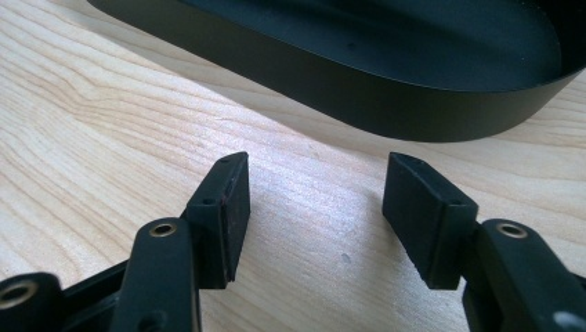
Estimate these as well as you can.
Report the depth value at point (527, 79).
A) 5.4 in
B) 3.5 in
A
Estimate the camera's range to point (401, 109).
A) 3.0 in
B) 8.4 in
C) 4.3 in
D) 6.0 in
C
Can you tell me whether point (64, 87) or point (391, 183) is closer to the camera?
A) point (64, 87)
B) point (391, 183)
B
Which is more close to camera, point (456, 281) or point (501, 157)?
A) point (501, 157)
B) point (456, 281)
B
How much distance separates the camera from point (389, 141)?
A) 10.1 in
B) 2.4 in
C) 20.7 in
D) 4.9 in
D
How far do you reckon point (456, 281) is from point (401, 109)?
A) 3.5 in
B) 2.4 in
B
